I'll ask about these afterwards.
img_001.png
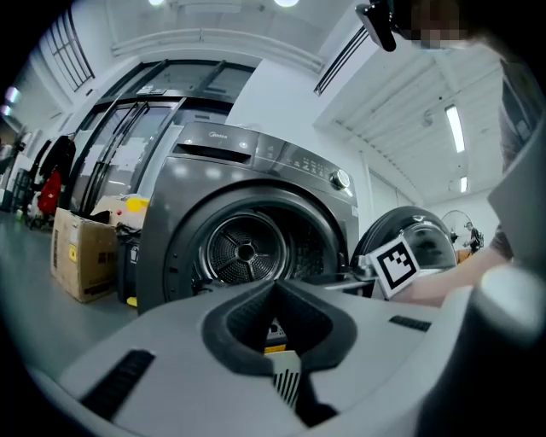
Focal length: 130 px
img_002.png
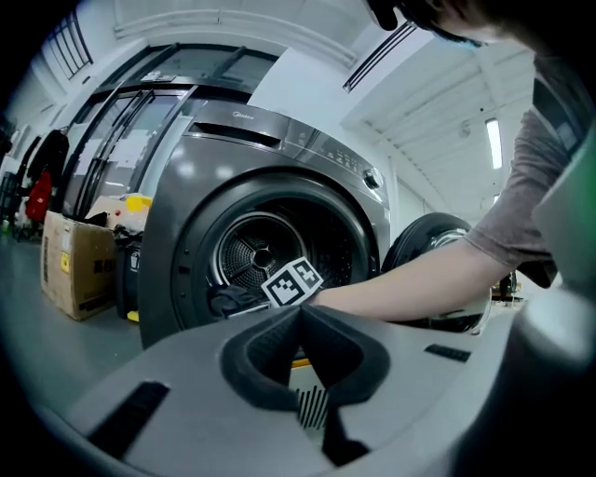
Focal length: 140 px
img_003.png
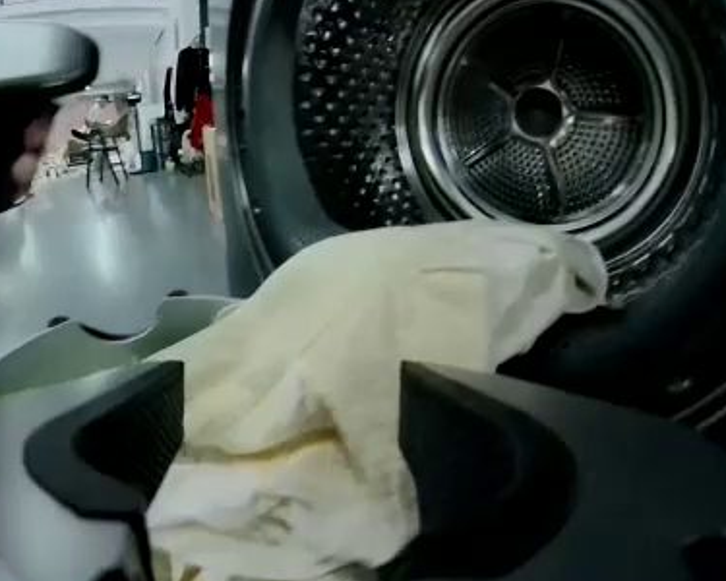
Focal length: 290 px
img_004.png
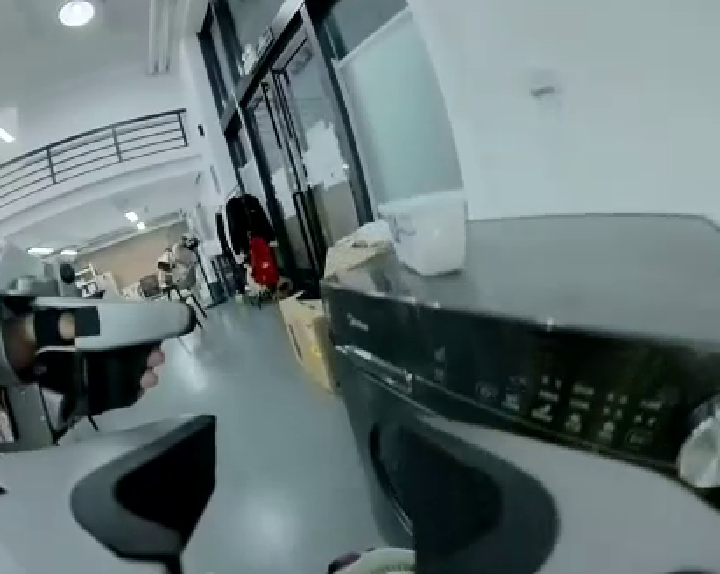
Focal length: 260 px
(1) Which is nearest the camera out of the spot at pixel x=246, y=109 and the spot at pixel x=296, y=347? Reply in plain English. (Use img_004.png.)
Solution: Between the spot at pixel x=296, y=347 and the spot at pixel x=246, y=109, the nearer to the camera turns out to be the spot at pixel x=296, y=347.
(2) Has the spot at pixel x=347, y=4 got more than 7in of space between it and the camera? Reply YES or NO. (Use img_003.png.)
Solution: YES
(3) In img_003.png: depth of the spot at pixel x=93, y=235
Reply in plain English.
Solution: The spot at pixel x=93, y=235 sits 43.6in from the camera.
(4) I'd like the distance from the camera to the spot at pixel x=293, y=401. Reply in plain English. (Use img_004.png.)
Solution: Measured from the camera, the spot at pixel x=293, y=401 is 55.7in away.
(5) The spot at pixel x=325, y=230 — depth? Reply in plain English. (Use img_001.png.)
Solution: The distance from the camera to the spot at pixel x=325, y=230 is 13.7in.
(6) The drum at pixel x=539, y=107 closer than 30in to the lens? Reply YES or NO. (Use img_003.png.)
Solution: YES
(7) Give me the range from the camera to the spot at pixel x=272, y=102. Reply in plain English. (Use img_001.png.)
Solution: The spot at pixel x=272, y=102 has a depth from the camera of 60.7in.
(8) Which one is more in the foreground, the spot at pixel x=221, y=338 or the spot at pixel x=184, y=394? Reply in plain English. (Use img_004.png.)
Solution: Looking at the spot at pixel x=221, y=338 and the spot at pixel x=184, y=394, what sits nearer the lens is the spot at pixel x=184, y=394.
